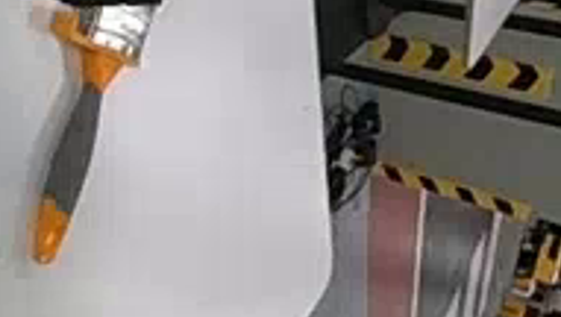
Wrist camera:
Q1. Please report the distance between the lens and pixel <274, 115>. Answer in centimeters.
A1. approximately 66.1 cm

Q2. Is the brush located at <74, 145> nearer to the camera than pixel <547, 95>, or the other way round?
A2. the brush located at <74, 145>

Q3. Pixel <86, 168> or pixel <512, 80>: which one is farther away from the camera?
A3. pixel <512, 80>

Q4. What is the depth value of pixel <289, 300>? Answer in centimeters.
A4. approximately 80.6 cm

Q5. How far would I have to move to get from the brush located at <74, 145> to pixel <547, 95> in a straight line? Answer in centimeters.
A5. approximately 236.6 cm

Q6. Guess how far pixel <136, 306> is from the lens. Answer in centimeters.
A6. approximately 54.8 cm

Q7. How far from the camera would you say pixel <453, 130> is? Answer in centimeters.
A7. approximately 274.1 cm

